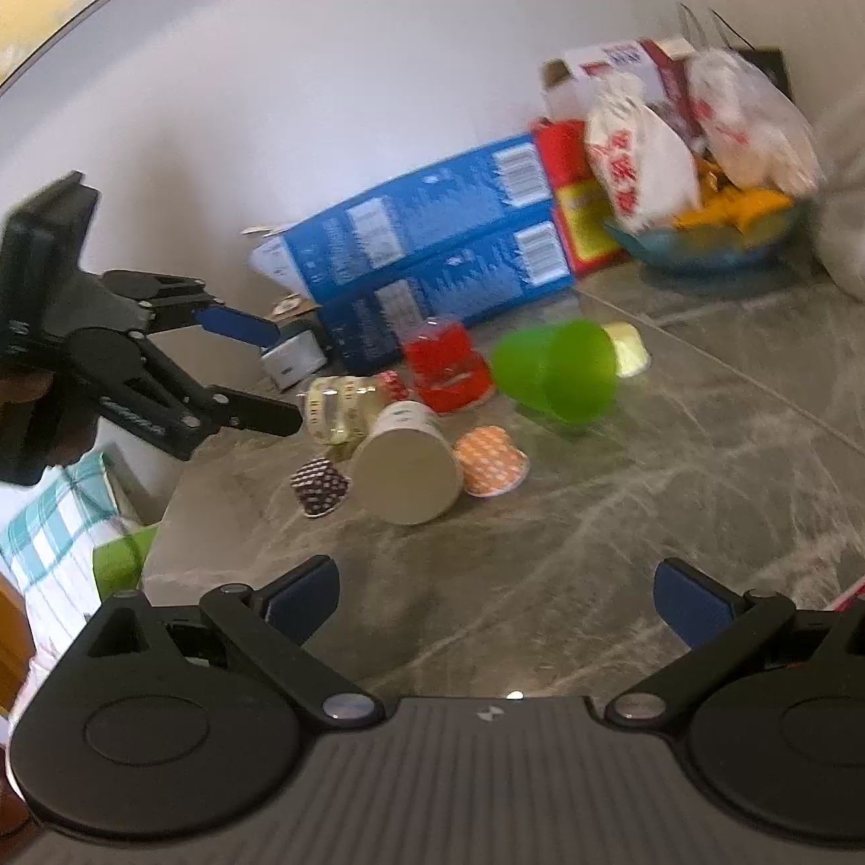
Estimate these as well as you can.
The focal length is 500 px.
From the wrist camera view, can you tell which is longer in reality, the green plastic cup near (560, 370) or the orange dotted cup near (494, 466)?
the green plastic cup
I'm trying to figure out the layout here. Is the green plastic cup near (560, 370) on the left or the right of the white paper cup near (404, 472) in the photo?
right
